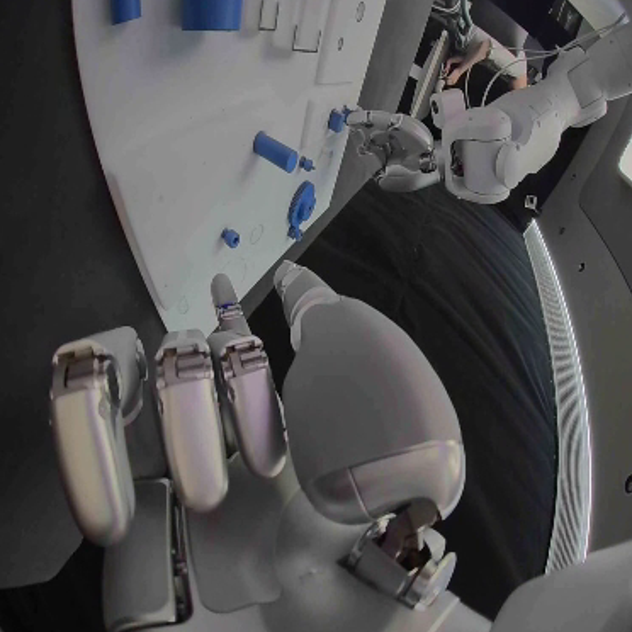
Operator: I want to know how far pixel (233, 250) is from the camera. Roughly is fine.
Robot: I'd estimate 9 inches.
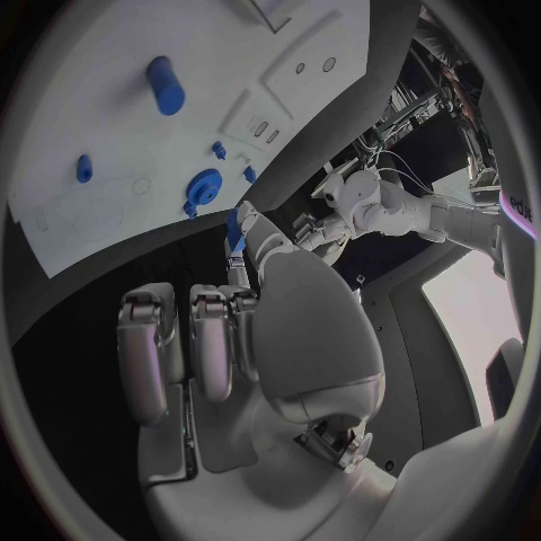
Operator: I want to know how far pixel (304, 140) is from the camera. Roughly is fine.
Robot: I'd estimate 12 inches.
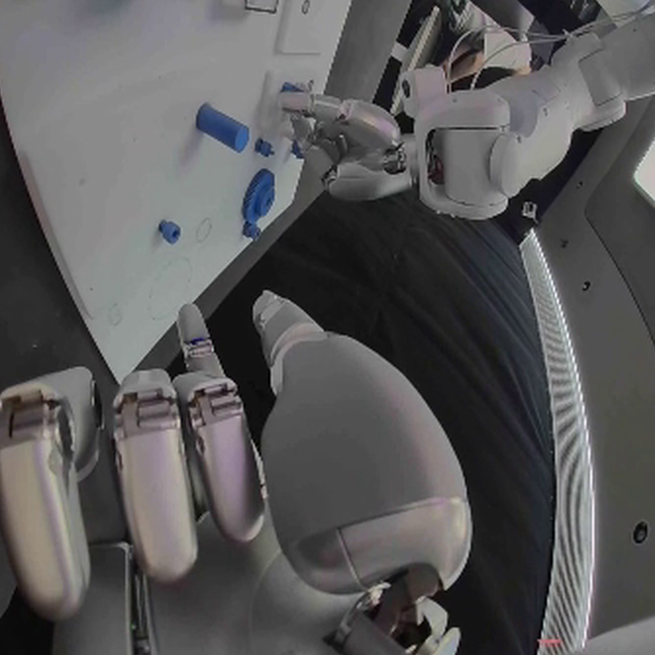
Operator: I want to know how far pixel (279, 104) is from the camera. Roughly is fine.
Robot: I'd estimate 10 inches.
